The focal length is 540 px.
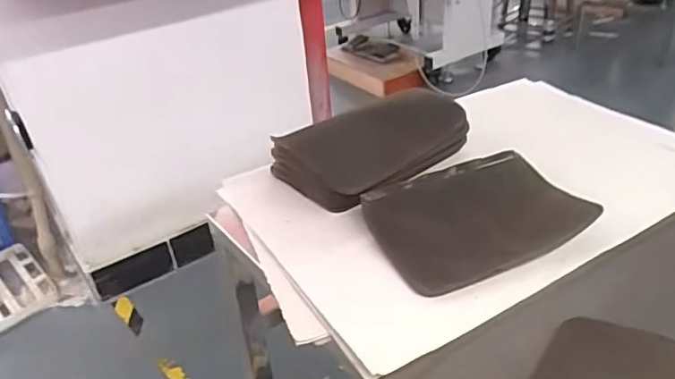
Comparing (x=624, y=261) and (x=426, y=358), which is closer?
(x=426, y=358)

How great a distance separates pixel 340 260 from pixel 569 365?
0.764 feet

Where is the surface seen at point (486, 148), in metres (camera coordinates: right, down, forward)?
(0.197, -0.054, 0.718)

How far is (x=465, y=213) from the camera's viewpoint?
56.9 centimetres

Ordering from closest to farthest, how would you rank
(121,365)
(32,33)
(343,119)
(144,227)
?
1. (343,119)
2. (32,33)
3. (121,365)
4. (144,227)

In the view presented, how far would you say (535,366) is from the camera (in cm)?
44.1

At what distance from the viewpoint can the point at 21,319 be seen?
156.1 cm

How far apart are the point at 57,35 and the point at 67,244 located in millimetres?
675

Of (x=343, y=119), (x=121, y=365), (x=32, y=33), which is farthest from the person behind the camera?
(x=121, y=365)

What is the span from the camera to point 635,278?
52.0cm

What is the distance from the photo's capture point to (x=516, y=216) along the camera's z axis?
0.579 metres

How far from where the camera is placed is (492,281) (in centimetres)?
51.0

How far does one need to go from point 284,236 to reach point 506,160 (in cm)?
28.0

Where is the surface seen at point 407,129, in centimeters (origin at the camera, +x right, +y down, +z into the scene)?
(8.8, -7.6, 68.1)

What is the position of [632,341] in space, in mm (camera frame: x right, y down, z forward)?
(236, 121, 435)

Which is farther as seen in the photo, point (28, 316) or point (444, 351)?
point (28, 316)

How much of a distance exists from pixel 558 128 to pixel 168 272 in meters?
1.232

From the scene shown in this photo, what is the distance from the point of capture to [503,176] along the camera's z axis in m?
0.631

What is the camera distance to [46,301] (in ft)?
5.269

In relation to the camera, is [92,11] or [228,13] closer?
[92,11]

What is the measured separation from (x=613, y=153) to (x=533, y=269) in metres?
0.310

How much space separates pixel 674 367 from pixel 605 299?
0.100m

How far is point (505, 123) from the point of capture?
0.762 metres
